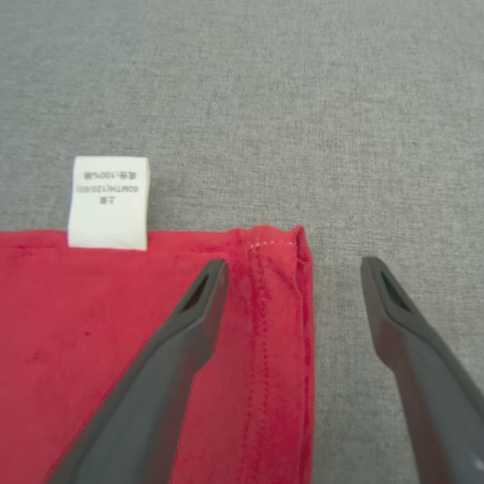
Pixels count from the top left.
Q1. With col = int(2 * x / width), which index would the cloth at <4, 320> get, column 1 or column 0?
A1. column 0

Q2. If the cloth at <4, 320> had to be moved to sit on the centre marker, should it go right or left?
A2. right

